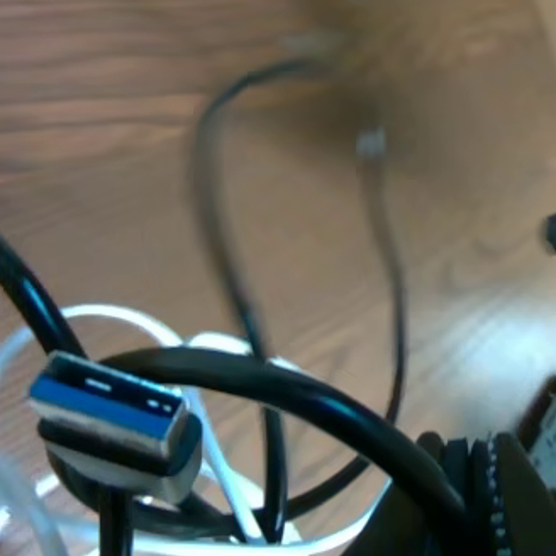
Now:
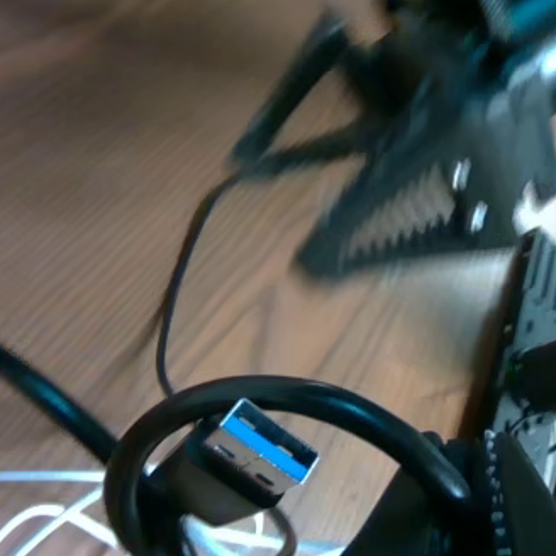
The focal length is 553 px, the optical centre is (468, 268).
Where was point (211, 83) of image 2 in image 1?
[366, 159]
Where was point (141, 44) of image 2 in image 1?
[330, 111]
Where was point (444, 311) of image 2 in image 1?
[470, 419]
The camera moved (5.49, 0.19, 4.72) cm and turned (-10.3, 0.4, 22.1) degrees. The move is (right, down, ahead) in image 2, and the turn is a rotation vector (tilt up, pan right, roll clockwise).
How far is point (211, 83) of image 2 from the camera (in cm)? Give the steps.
Match in image 1: (366, 159)
Lens distortion: small
Corrected for the turn = (366, 159) rotated by (10.3, -0.4, -22.1) degrees = (303, 104)
Parallax in x = 303 - 211 = 92 px
Pixels from centre = 303 - 468 = -165 px
Depth = (focal length · move right - pixels from centre · move ahead) / parallax = (553 · 5.49 - (-165) · 4.72) / 92 = (3035.97 - (-778.8)) / 92 = 3814.77 / 92 = 41.5 cm
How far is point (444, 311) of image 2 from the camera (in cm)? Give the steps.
Match in image 1: (470, 419)
Lens distortion: small
Corrected for the turn = (470, 419) rotated by (10.3, -0.4, -22.1) degrees = (503, 308)
Parallax in x = 503 - 444 = 59 px
Pixels from centre = 503 - 468 = 35 px
Depth = (focal length · move right - pixels from centre · move ahead) / parallax = (553 · 5.49 - 35 · 4.72) / 59 = (3035.97 - 165.2) / 59 = 2870.77 / 59 = 48.7 cm
